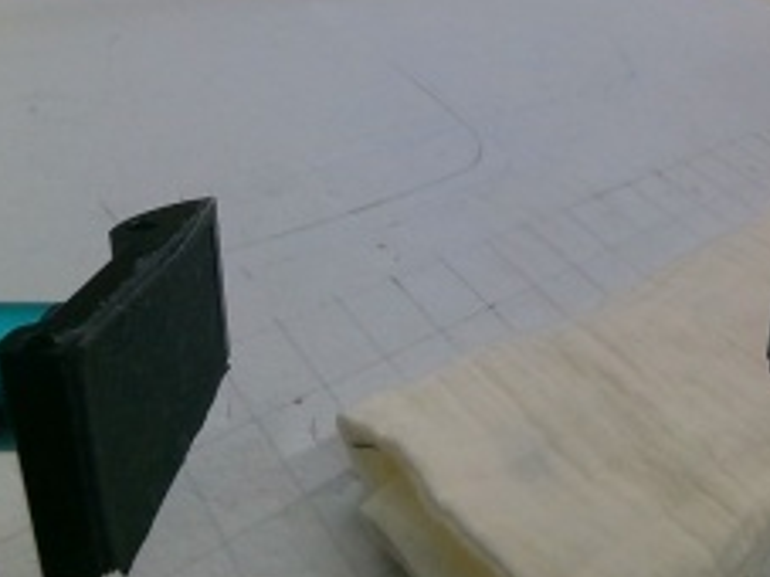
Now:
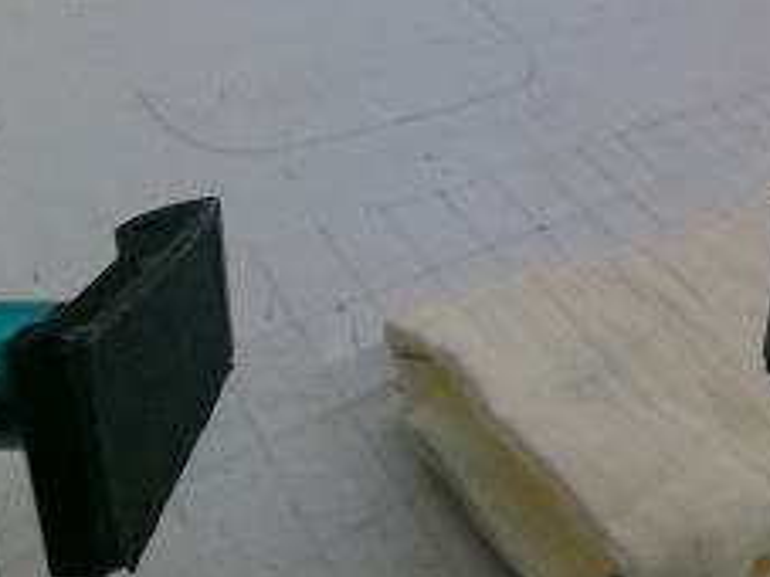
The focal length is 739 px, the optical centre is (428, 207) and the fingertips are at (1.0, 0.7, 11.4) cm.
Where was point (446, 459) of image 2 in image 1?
[398, 546]
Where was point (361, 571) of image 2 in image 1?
out of view
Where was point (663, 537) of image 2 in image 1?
out of view
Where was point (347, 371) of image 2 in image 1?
[305, 463]
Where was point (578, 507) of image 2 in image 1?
out of view
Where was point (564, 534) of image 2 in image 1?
out of view
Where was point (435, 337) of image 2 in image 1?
[382, 427]
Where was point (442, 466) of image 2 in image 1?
[396, 552]
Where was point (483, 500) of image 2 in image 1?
out of view
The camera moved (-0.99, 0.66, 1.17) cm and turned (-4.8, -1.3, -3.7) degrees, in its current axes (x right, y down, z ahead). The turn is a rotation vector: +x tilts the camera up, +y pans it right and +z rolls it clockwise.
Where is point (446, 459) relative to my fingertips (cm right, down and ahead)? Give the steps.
Same point in image 1: (398, 546)
Lens distortion: small
Corrected for the turn = (398, 546) rotated by (4.8, 1.3, 3.7) degrees = (396, 471)
Parallax in x = 396 - 446 = -50 px
Pixels from centre = 396 - 428 = -32 px
Depth = (focal length * move right - pixels from centre * move ahead) / parallax = (739 * (-0.99) - (-32) * 1.17) / (-50) = (-731.61 - (-37.44)) / (-50) = -694.17 / (-50) = 13.9 cm
Right of the camera = (x - centre x) * depth / focal length = (446 - 428) * 13.9 / 739 = 0.3 cm
Down from the camera = (y - centre y) * depth / focal length = (459 - 207) * 13.9 / 739 = 4.7 cm
Offset = (right, down, depth) - fingertips = (0.3, 4.7, 13.9) - (1.0, 0.7, 11.4) = (-0.7, 4.0, 2.5) cm
If I closed now, would that point be between the fingertips? no
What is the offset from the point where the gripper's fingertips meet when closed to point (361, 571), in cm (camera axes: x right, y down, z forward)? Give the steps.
Same point in image 1: out of view, so can't triangulate
Depth by eye: about 13.6 cm
Right of the camera = (x - centre x) * depth / focal length = (361 - 428) * 13.6 / 739 = -1.2 cm
Down from the camera = (y - centre y) * depth / focal length = (571 - 207) * 13.6 / 739 = 6.7 cm
Offset = (right, down, depth) - fingertips = (-1.2, 6.7, 13.6) - (1.0, 0.7, 11.4) = (-2.2, 6.0, 2.2) cm
If I closed now, would that point be between the fingertips? no
